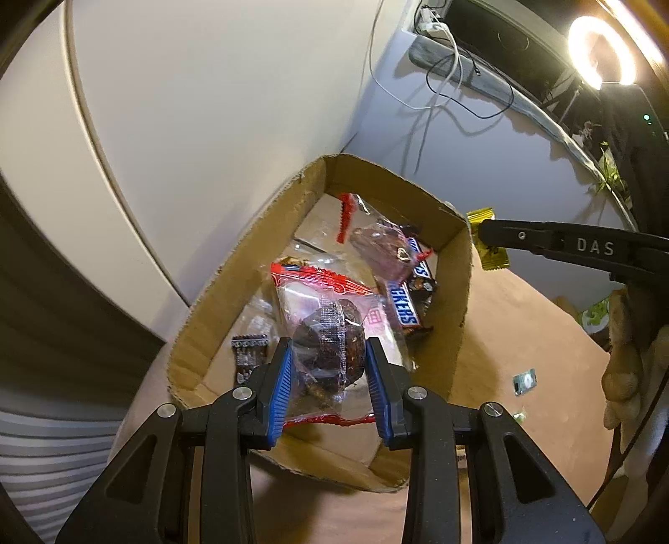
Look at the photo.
Q1. please estimate depth for point (324,181)
A1. Depth: 261 mm.

Q2. please estimate depth for point (317,437)
A2. Depth: 169 mm.

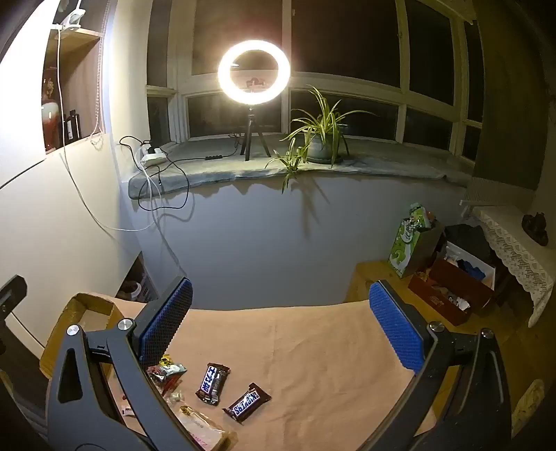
Q3. please estimate depth for point (189,186)
A3. Depth: 651 mm.

Q4. please estimate depth for point (256,240)
A4. Depth: 776 mm.

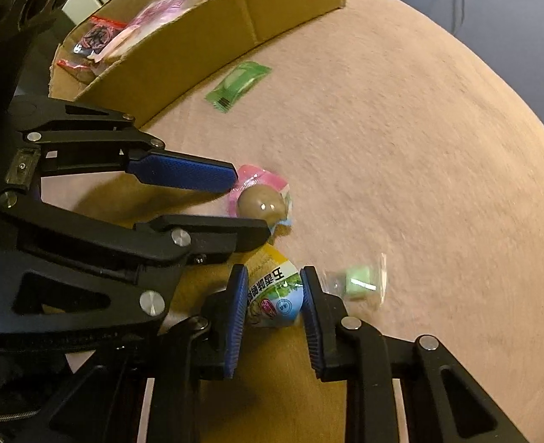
Q5. please estimate depth for point (193,52)
A5. Depth: 140 mm.

Q6. please estimate depth for point (170,201)
A6. Depth: 152 mm.

